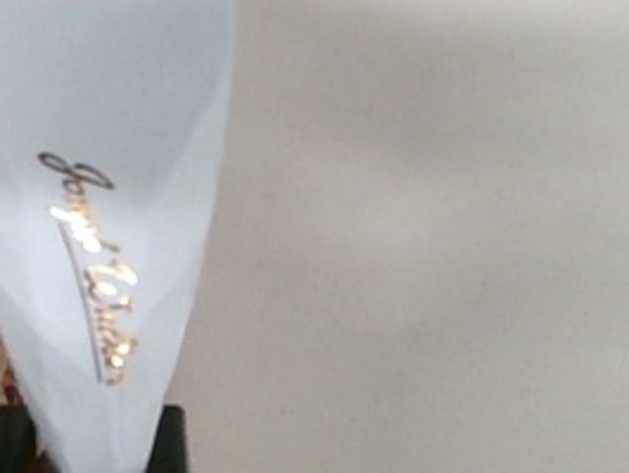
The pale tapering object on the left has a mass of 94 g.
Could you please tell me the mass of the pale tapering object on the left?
The pale tapering object has a mass of 94 g.
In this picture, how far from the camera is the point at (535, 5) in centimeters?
Estimated at 22.5 cm.
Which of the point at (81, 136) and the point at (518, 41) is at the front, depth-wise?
Closer: the point at (81, 136)
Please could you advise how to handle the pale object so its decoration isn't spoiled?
Gently, without rubbing the decoration
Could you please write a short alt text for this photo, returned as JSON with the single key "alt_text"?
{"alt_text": "A pale, tapering object with shiny gold script lettering, in front of a plain beige surface."}
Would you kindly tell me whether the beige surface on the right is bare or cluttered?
Bare
